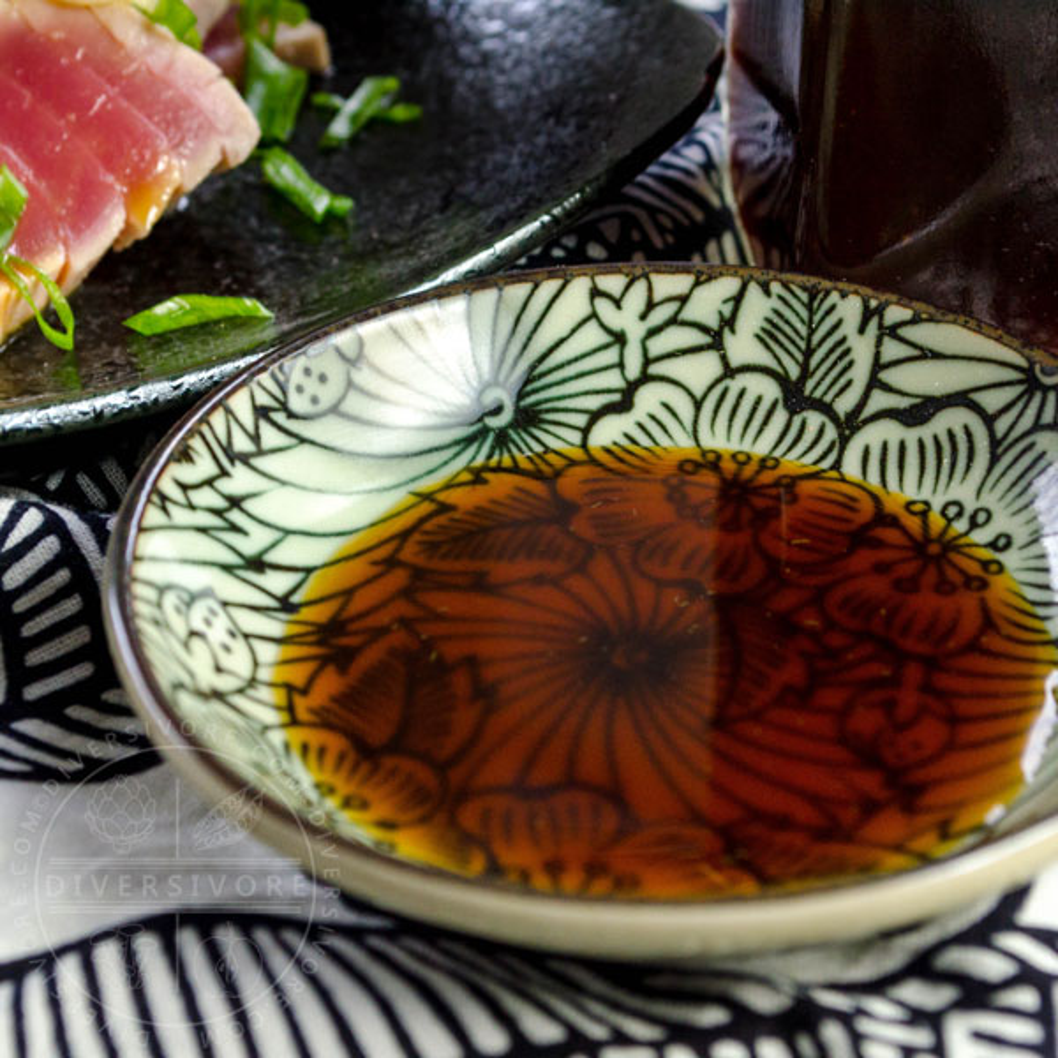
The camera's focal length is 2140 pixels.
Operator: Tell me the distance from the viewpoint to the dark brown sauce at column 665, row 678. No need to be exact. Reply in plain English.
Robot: The estimated depth of the dark brown sauce at column 665, row 678 from the camera is 20 centimeters.
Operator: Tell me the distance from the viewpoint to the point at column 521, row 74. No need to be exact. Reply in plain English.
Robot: The estimated depth of the point at column 521, row 74 from the camera is 36 centimeters.
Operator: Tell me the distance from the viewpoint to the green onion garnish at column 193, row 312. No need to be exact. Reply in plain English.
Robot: The estimated depth of the green onion garnish at column 193, row 312 from the camera is 28 centimeters.
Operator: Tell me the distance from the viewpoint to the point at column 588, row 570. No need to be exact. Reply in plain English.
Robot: The estimated depth of the point at column 588, row 570 from the camera is 22 centimeters.
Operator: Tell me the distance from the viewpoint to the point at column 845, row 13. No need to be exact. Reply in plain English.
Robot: The estimated depth of the point at column 845, row 13 from the camera is 24 centimeters.
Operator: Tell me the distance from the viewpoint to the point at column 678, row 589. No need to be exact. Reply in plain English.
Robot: The estimated depth of the point at column 678, row 589 from the camera is 22 centimeters.
